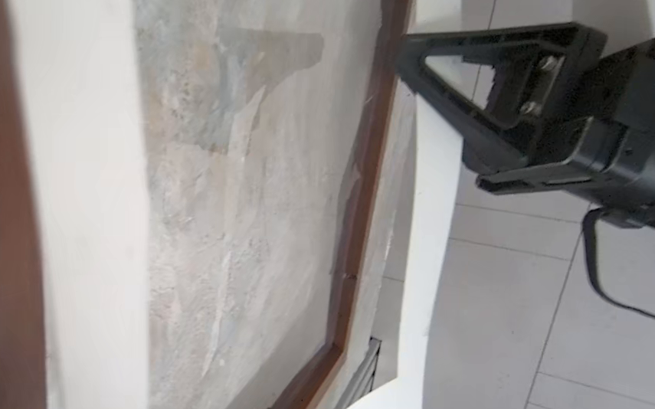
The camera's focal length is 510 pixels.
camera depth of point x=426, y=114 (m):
0.30
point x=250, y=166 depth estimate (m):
0.21
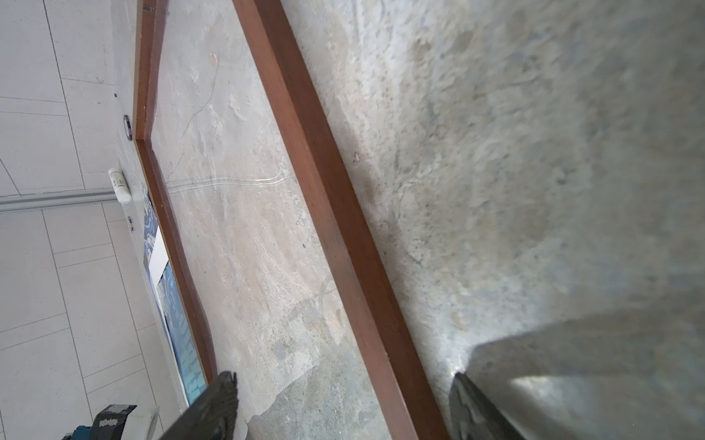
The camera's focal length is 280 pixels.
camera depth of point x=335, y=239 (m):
0.11
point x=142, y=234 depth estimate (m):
0.60
